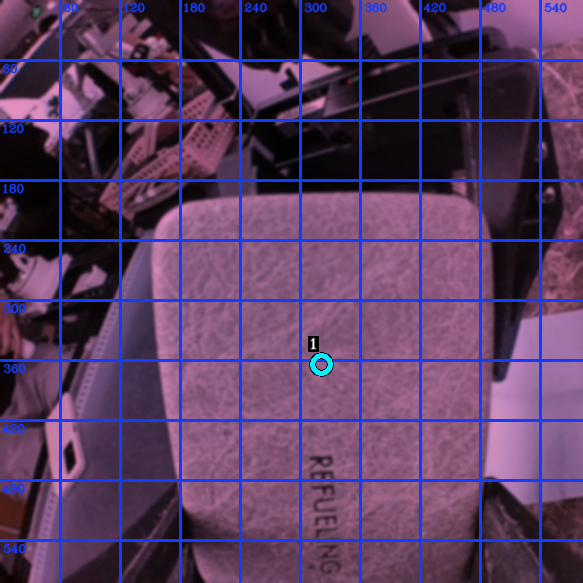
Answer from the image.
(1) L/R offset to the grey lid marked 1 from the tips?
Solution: Left by 0.1 inches.
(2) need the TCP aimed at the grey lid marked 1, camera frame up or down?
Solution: Up.
